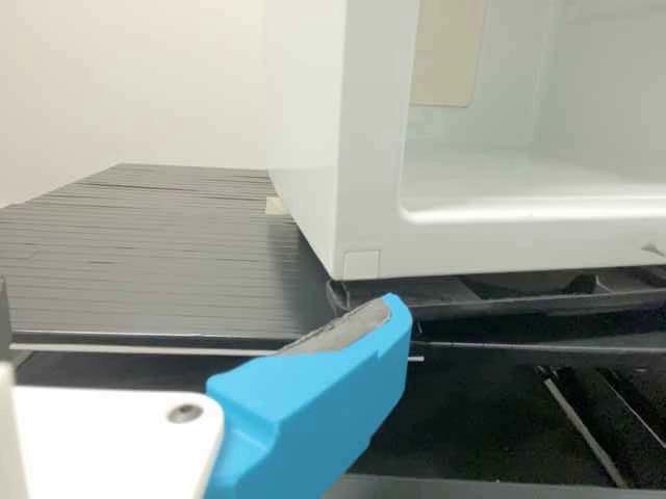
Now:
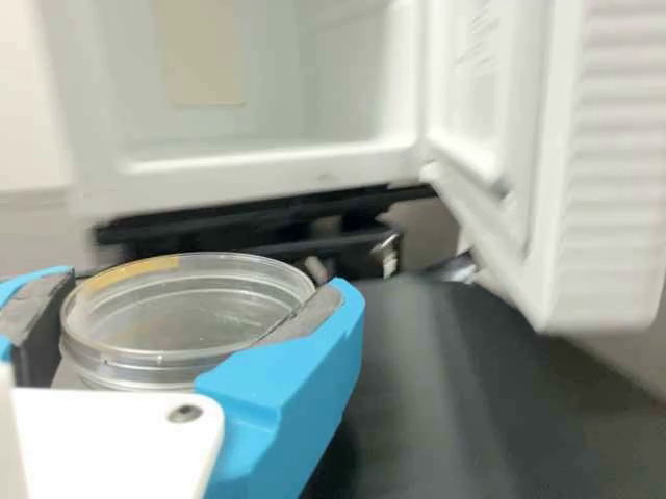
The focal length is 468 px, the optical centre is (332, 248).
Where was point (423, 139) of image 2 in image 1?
out of view
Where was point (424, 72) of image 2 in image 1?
out of view
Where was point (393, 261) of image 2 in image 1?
out of view
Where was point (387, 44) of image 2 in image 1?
out of view
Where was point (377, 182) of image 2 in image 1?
out of view
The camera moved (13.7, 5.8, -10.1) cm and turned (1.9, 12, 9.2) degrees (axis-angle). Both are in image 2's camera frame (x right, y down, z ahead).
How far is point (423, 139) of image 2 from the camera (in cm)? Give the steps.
Match in image 1: out of view, so can't triangulate
Depth by eye ~ 44.3 cm
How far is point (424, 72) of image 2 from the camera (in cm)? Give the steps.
Match in image 1: out of view, so can't triangulate
Depth by eye ~ 43.7 cm
